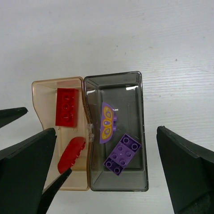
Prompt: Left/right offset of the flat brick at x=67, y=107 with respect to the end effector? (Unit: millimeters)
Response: 68 millimeters left

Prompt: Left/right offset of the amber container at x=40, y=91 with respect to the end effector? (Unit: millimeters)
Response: 103 millimeters left

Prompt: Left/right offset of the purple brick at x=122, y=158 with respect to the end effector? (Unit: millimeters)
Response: 22 millimeters right

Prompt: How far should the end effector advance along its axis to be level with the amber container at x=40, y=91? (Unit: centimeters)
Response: around 11.1 centimeters

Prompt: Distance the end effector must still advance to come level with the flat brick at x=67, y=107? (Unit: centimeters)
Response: around 10.9 centimeters

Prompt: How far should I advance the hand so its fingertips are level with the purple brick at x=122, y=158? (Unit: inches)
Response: around 1.4 inches

